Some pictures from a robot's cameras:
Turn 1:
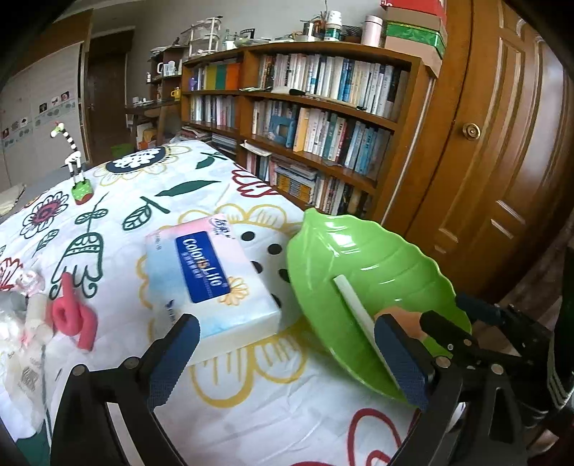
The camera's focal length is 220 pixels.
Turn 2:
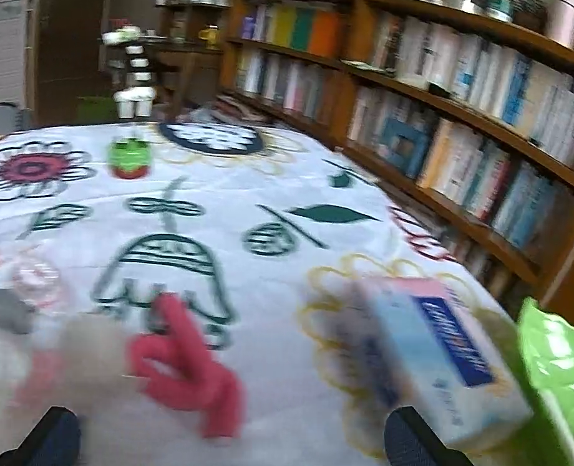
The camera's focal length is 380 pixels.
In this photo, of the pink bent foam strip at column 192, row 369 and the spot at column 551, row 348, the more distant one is the spot at column 551, row 348.
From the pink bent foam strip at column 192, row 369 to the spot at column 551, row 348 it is 0.317 m.
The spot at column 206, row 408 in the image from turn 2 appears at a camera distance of 0.181 m.
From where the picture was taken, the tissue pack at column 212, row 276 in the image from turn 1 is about 0.159 m away.
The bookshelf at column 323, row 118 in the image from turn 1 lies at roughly 0.792 m from the camera.
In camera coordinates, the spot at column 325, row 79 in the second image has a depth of 1.320 m.
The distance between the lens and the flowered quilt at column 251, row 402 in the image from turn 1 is 0.142 m.
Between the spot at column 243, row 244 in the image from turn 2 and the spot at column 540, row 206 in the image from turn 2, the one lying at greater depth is the spot at column 540, row 206 in the image from turn 2.
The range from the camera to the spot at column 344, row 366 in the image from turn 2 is 0.242 m.
